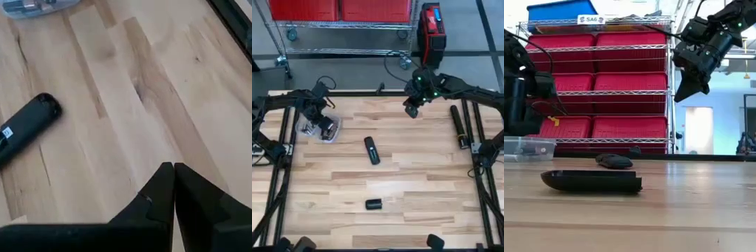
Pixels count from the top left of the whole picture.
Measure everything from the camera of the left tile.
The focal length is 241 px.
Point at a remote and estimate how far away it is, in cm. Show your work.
Pixel: (10, 139)
Endpoints: (1, 126), (22, 151)
Apparent size = √((22 − 1)² + (151 − 126)²) = 33 px
Physical size ≈ 3.9 cm
Distance from the camera = focal length × physical size ÷ apparent size = 241 × 3.9 ÷ 33 = 28.5 cm
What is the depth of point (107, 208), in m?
0.261
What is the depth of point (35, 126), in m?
0.291
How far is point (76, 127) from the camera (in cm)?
29.6
